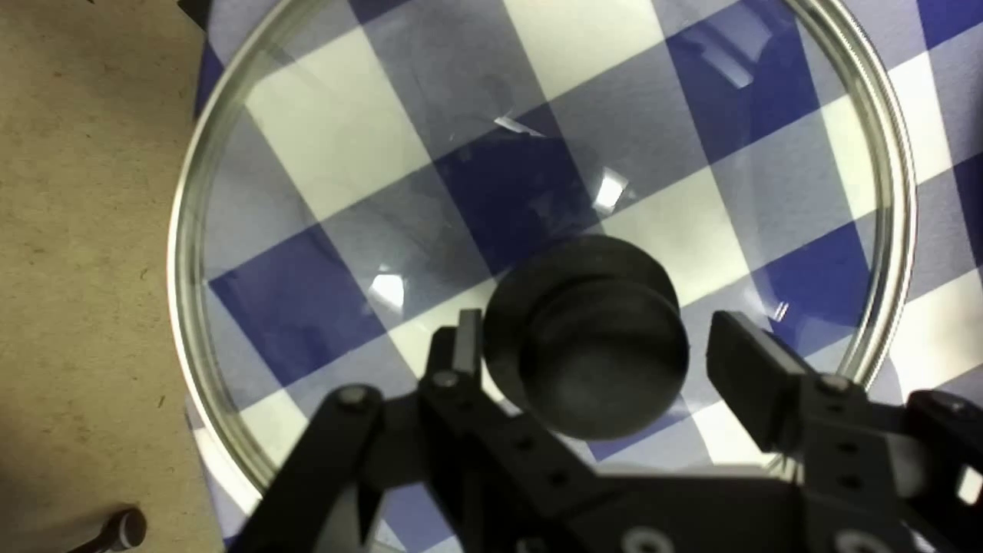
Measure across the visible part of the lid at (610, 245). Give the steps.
Physical size ~ 25.5 cm
Edge pixels: (170, 245), (911, 245)
Size in the image = 911 - 170 = 741 px
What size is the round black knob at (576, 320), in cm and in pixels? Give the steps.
Physical size ~ 5.5 cm
Edge pixels: (545, 253), (630, 433)
Size in the image = sqrt((630 - 545)**2 + (433 - 253)**2) = 199 px
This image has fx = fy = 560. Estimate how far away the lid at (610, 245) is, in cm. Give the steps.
Distance = focal length * physical size / size in the image = 560 * 25.5 / 741 = 19.3 cm
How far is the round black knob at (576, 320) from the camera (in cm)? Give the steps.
Distance = focal length * physical size / size in the image = 560 * 5.5 / 199 = 15.5 cm
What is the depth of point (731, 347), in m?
0.154
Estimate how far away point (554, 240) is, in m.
0.192
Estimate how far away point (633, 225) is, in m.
0.194
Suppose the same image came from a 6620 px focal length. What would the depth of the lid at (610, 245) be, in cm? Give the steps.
Distance = focal length * physical size / size in the image = 6620 * 25.5 / 741 = 227.8 cm
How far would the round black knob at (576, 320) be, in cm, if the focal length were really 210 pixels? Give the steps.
Distance = focal length * physical size / size in the image = 210 * 5.5 / 199 = 5.8 cm
